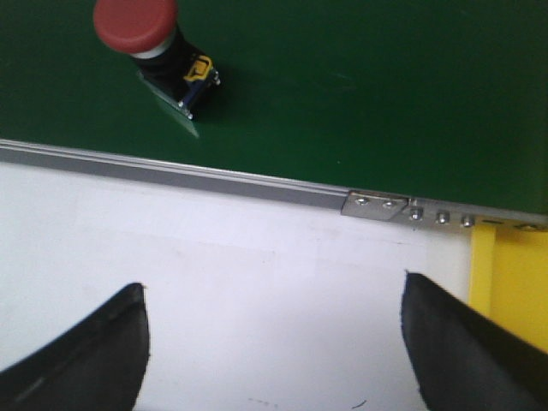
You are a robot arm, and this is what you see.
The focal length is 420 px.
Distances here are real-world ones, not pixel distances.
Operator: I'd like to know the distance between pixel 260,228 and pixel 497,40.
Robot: 0.192 metres
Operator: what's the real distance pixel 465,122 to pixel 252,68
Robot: 0.129 metres
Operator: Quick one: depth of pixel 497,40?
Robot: 0.251 metres
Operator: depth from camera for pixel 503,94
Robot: 0.245 metres
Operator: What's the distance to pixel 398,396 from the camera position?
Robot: 0.280 metres
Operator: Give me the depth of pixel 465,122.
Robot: 0.243 metres
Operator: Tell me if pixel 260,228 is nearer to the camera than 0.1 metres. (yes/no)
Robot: no
